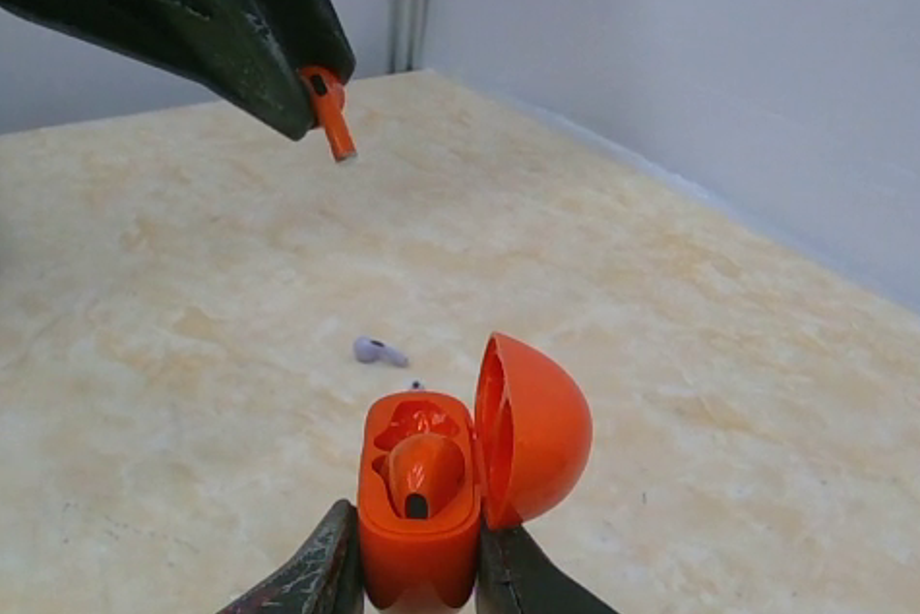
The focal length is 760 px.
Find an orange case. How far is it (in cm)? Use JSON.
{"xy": [442, 471], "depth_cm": 12.6}
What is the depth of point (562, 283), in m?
0.548
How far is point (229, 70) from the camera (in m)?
0.180
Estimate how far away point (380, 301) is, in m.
0.502
